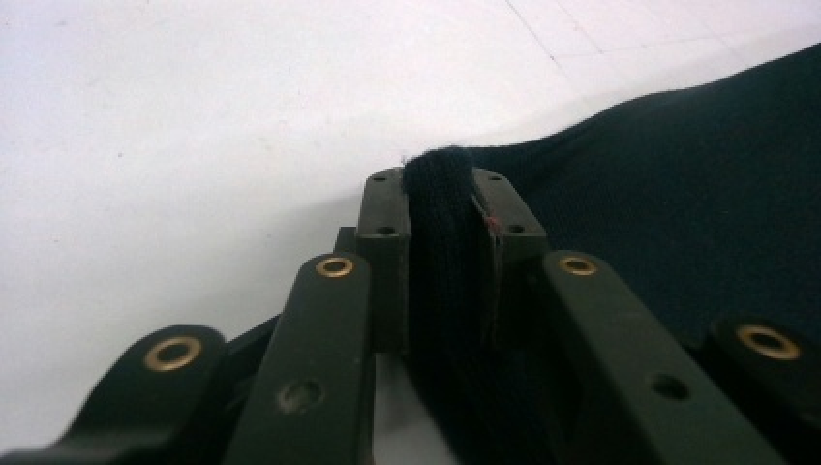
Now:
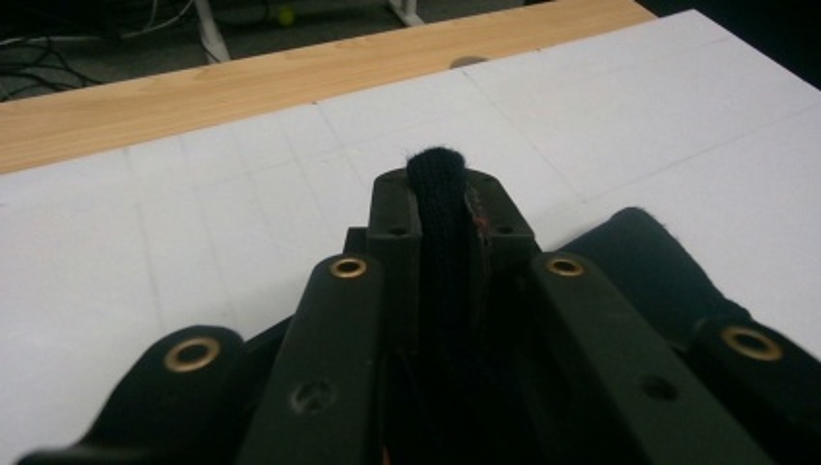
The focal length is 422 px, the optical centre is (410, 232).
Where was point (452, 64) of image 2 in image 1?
out of view
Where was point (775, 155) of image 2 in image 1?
out of view
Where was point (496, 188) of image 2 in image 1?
on the gripper
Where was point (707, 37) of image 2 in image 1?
out of view
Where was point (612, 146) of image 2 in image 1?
out of view
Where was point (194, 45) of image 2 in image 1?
out of view
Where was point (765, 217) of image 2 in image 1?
out of view
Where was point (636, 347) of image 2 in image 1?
on the gripper
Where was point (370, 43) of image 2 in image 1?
out of view
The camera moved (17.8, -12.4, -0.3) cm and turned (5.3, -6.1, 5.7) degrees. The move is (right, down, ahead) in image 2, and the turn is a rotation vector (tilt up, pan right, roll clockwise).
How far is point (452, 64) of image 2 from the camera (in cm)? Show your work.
Same point in image 1: out of view, so can't triangulate
Depth ≈ 37.0 cm
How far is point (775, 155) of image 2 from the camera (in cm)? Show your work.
Same point in image 1: out of view, so can't triangulate
Depth ≈ 31.1 cm
